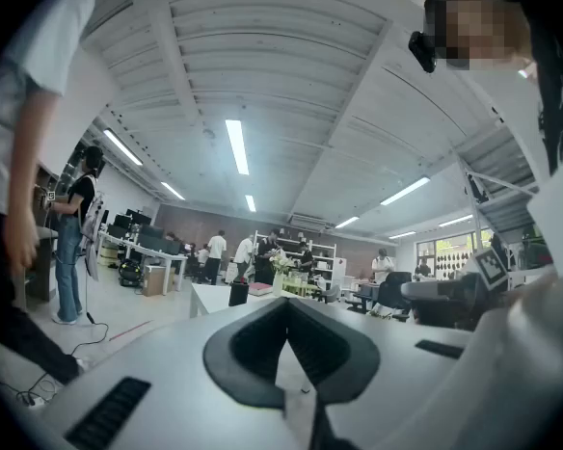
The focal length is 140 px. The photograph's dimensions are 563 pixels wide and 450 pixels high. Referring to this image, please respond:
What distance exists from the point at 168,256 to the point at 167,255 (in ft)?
0.084

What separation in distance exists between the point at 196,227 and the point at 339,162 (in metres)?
5.047

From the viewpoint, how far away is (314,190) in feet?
11.627

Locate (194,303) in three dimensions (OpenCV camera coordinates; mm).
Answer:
(-617, 548, 865)

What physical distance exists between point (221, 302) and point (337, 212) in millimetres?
4571

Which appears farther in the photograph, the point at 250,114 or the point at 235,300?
the point at 250,114

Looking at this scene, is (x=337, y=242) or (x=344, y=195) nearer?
(x=344, y=195)

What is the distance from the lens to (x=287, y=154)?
252.2cm

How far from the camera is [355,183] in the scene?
297.2 centimetres

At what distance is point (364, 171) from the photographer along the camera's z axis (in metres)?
2.522

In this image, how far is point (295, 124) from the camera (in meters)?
1.871

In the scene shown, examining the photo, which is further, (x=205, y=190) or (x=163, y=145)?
(x=205, y=190)

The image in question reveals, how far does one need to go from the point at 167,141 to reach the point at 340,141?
325.6cm

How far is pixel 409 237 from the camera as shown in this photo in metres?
4.784

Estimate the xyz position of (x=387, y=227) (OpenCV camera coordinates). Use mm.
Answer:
(4193, 100, 5035)

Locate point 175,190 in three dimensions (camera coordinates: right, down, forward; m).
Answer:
(-3.343, -1.113, 3.999)

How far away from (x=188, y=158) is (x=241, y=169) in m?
1.535

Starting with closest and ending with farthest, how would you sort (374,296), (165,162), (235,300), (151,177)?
(235,300), (374,296), (165,162), (151,177)

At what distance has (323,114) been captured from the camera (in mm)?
1624

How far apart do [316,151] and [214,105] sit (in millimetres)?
1753

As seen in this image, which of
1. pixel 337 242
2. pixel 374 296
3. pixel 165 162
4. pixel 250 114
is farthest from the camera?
pixel 337 242

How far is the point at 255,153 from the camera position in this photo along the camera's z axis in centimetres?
259.9

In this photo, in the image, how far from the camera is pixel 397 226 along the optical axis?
481.2cm
